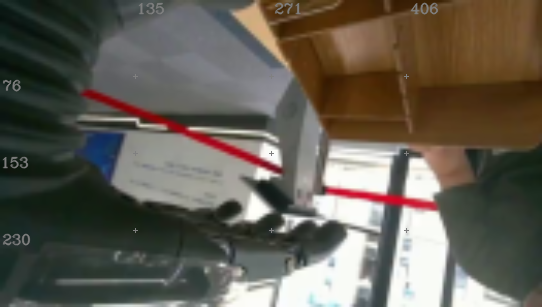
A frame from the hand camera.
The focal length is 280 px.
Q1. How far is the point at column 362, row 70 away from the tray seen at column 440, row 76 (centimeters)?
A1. 8 cm.

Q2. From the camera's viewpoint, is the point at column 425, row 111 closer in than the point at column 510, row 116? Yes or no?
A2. No.

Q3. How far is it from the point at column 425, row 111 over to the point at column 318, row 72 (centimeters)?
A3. 12 cm.

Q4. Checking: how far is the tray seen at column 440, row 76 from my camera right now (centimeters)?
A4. 27 cm.

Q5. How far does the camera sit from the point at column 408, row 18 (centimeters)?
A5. 23 cm.

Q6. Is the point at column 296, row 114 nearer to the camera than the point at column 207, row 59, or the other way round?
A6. The point at column 296, row 114.

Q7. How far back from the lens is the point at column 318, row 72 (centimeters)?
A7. 32 cm.

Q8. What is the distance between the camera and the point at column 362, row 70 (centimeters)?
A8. 30 cm.

